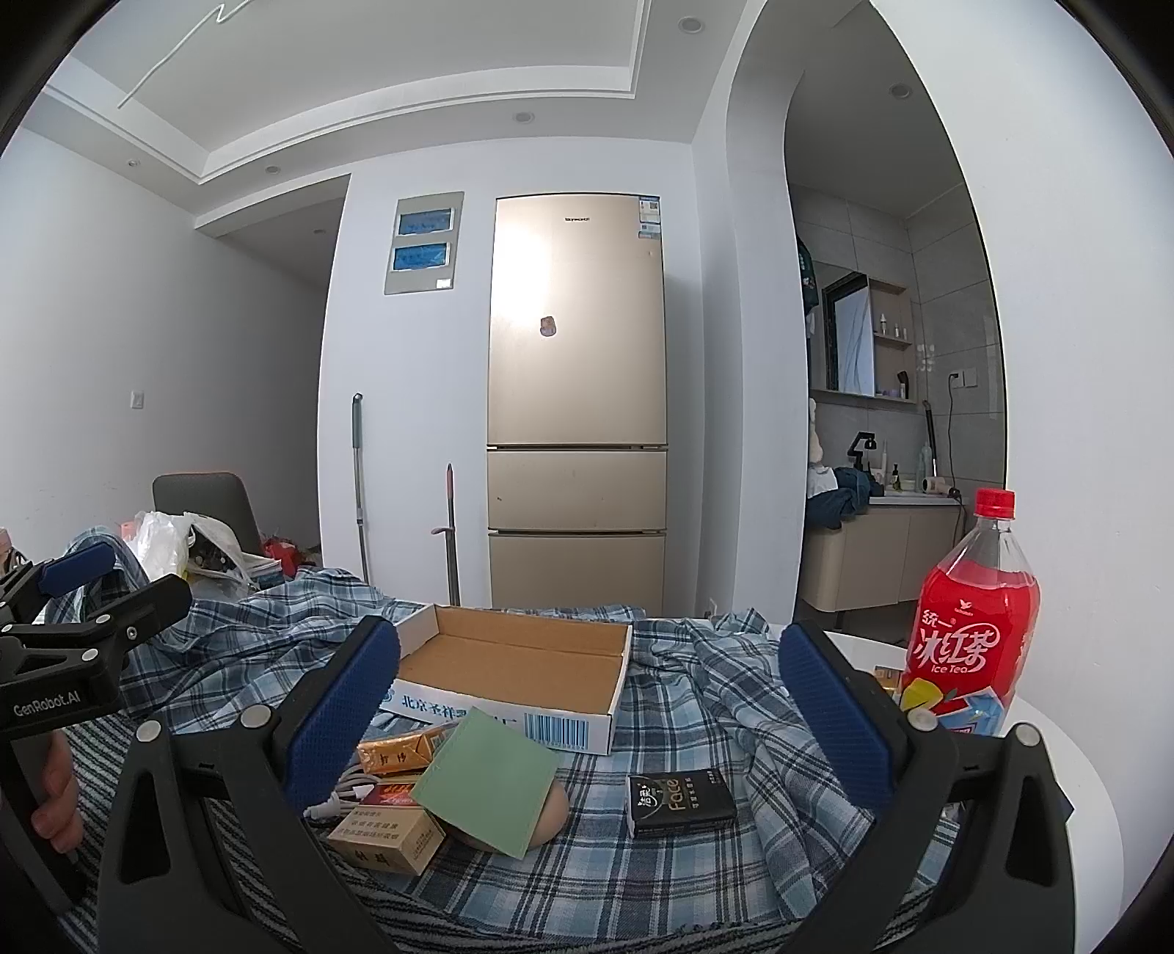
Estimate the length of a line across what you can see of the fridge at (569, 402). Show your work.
Real size ≈ 51.4 cm
Endpoints: (488, 402), (665, 404)
Size in the image = √((665 - 488)² + (404 - 402)²) = 177 px
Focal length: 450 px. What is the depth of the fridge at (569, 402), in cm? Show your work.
Depth = focal length · real size / size in the image = 450 · 51.4 / 177 = 130.7 cm
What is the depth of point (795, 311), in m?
1.320
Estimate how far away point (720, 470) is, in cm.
159.5
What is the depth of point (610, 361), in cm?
126.6
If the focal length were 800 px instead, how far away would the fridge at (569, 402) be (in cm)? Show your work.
Depth = focal length · real size / size in the image = 800 · 51.4 / 177 = 232.3 cm
